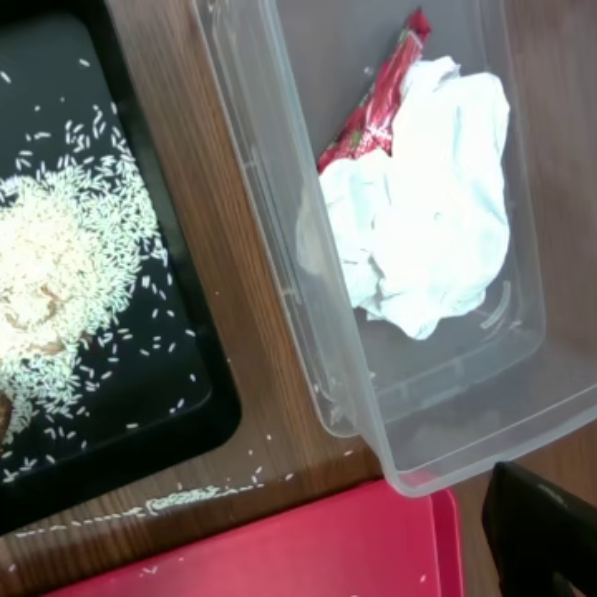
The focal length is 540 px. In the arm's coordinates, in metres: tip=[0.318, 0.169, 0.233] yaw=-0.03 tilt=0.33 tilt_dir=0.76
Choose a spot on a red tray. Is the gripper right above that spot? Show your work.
Red tray: pixel (365, 544)
Going straight down, the gripper lands at: (130, 268)
Error right in the picture ≈ 0.177 m
Error up in the picture ≈ -0.225 m
Picture right, in the arm's axes = (cos(yaw), sin(yaw)) = (cos(-0.03), sin(-0.03)) = (1.000, -0.030)
Picture up, in the arm's axes = (-sin(yaw), cos(yaw)) = (0.030, 1.000)
Move = error right · picture right + error up · picture up = 0.177 · (1.000, -0.030) + (-0.225) · (0.030, 1.000) = (0.170, -0.230) m
New position = tip + move = (0.318, 0.169) + (0.170, -0.230) = (0.488, -0.061) m
Distance to move = √(0.170² + (-0.230)²) = 0.286 m
Lined up (within 0.02 m)? 0.286 ≥ 0.02, so no
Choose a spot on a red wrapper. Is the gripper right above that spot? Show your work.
Red wrapper: pixel (365, 135)
Going straight down, the gripper lands at: (130, 268)
Error right in the picture ≈ 0.136 m
Error up in the picture ≈ 0.080 m
Picture right, in the arm's axes = (cos(yaw), sin(yaw)) = (cos(-0.03), sin(-0.03)) = (1.000, -0.030)
Picture up, in the arm's axes = (-sin(yaw), cos(yaw)) = (0.030, 1.000)
Move = error right · picture right + error up · picture up = 0.136 · (1.000, -0.030) + 0.080 · (0.030, 1.000) = (0.138, 0.076) m
New position = tip + move = (0.318, 0.169) + (0.138, 0.076) = (0.456, 0.245) m
Distance to move = √(0.138² + 0.076²) = 0.158 m
Lined up (within 0.02 m)? 0.158 ≥ 0.02, so no
